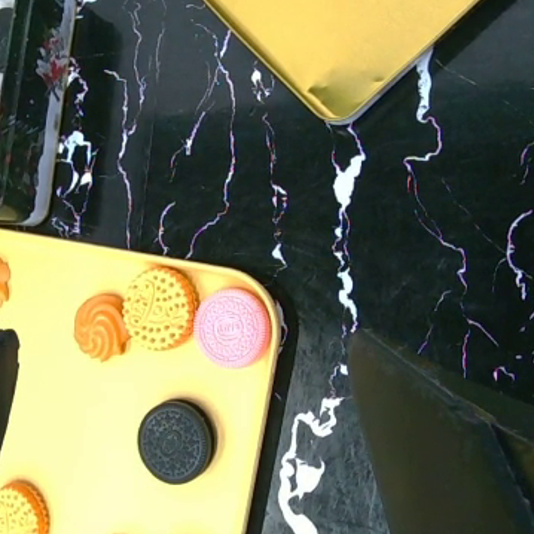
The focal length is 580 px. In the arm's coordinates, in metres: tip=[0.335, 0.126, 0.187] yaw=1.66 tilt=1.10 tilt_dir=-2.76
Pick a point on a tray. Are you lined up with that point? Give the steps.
Tray: pixel (81, 408)
Going straight down, the gripper lands at: (348, 349)
Error right in the picture ≈ -0.172 m
Error up in the picture ≈ -0.035 m
Picture right, in the arm's axes = (cos(yaw), sin(yaw)) = (cos(1.66), sin(1.66)) = (-0.089, 0.996)
Picture up, in the arm's axes = (-sin(yaw), cos(yaw)) = (-0.996, -0.089)
Move = error right × picture right + error up × picture up = -0.172 × (-0.089, 0.996) + (-0.035) × (-0.996, -0.089) = (0.050, -0.168) m
Target = tip + move = (0.335, 0.126) + (0.050, -0.168) = (0.385, -0.042) m
Distance to move = √(0.050² + (-0.168)²) = 0.175 m
Lined up (within 0.02 m)? 0.175 ≥ 0.02, so no
